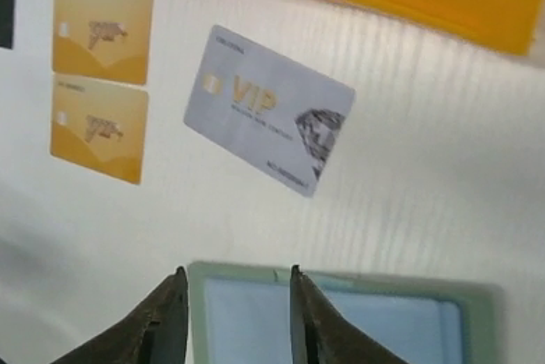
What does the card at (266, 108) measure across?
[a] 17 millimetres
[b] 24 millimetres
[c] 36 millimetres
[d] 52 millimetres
[d]
